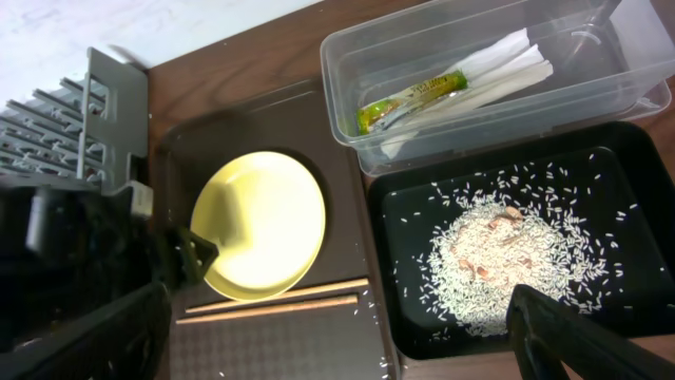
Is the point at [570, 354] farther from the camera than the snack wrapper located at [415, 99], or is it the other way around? snack wrapper located at [415, 99]
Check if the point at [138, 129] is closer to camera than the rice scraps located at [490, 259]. no
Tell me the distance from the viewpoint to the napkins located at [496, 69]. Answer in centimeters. 39.0
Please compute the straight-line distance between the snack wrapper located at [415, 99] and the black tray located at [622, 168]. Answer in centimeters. 22.2
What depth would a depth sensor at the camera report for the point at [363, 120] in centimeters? 41.3
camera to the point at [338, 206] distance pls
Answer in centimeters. 41.7
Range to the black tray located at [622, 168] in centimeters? 34.4
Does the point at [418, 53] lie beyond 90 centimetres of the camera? no
